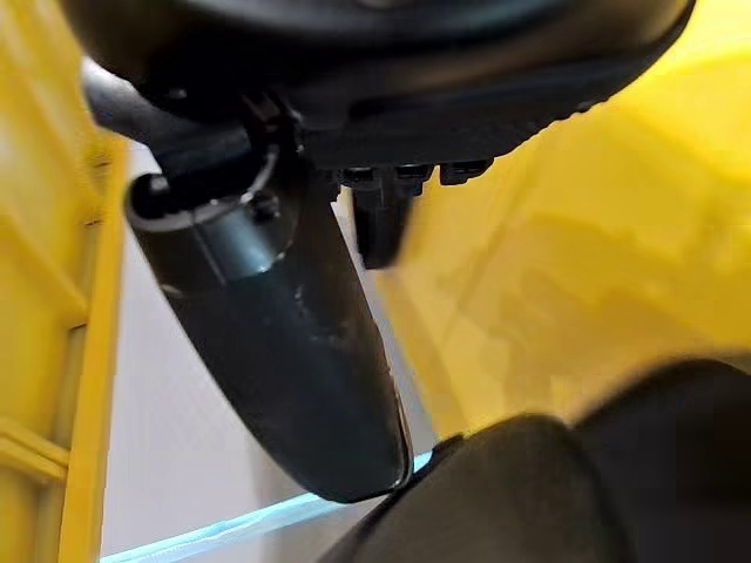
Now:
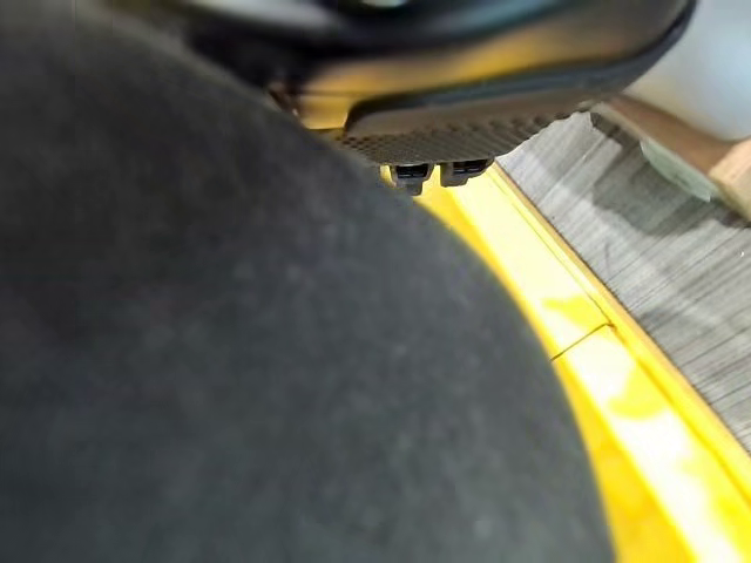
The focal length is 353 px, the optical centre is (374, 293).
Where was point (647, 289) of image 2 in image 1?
out of view
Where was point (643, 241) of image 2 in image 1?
out of view
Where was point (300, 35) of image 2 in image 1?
moved
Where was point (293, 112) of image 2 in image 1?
on the gripper
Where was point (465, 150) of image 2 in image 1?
on the gripper
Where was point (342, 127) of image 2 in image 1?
on the gripper
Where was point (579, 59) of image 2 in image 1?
on the gripper
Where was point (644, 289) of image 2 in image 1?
out of view
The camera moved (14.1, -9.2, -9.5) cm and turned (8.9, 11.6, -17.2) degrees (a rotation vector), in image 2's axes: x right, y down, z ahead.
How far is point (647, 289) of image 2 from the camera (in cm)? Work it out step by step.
Same point in image 1: out of view, so can't triangulate
Depth ≈ 61.6 cm
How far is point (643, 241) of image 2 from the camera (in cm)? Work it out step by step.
Same point in image 1: out of view, so can't triangulate
Depth ≈ 63.0 cm
